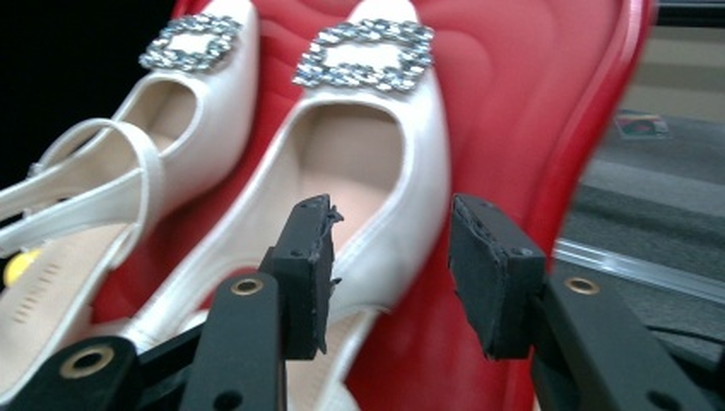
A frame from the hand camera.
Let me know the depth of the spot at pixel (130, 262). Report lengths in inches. 9.4
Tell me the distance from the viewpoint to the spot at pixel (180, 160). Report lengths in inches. 7.2
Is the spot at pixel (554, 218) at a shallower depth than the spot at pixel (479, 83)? yes
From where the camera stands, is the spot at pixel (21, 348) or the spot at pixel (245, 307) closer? spot at pixel (245, 307)
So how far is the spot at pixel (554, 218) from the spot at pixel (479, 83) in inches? 2.9
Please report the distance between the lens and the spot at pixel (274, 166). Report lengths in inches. 7.5
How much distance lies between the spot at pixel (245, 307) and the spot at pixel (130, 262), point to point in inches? 8.5
